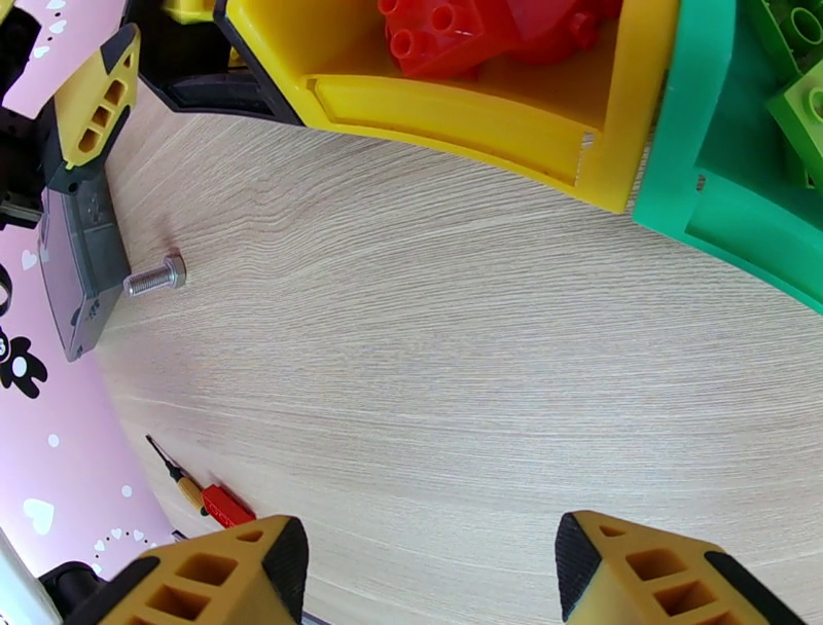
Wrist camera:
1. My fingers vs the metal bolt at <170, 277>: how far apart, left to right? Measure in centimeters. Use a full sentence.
Measured left/right from the fingertips, the metal bolt at <170, 277> sits 19.2 centimeters to the left.
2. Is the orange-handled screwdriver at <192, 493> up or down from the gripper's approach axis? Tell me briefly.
You'd move down.
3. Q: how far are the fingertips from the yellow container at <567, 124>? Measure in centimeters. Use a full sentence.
The yellow container at <567, 124> lies roughly 10.4 centimeters from the fingertips.
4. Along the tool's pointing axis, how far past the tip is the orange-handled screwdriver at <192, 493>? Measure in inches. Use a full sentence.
The axial distance from the jaws to the orange-handled screwdriver at <192, 493> is 8.6 inches.
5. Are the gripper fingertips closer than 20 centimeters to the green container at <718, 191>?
yes
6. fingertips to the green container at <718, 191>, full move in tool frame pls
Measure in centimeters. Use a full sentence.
You'd move 6.8 centimeters to the right, 7.5 centimeters up and 2.8 centimeters forward.
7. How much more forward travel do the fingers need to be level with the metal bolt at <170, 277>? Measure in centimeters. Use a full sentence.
The forward distance from the fingertips along the gripper's pointing direction to the metal bolt at <170, 277> is 20.8 centimeters.
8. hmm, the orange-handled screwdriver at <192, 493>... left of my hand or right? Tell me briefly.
The orange-handled screwdriver at <192, 493> lies to the gripper's left.
